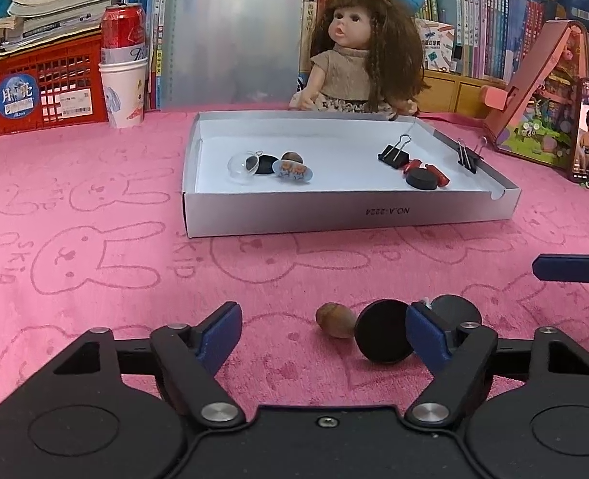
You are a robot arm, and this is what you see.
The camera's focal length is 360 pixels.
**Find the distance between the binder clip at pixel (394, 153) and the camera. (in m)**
~0.393 m.

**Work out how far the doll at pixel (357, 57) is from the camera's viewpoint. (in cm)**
~47.9 cm.

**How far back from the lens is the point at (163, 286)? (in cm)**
~21.4 cm.

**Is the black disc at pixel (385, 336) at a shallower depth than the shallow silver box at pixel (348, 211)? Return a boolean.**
True

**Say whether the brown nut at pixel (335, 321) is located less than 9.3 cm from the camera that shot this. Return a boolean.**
False

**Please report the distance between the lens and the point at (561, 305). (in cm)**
~21.1 cm.

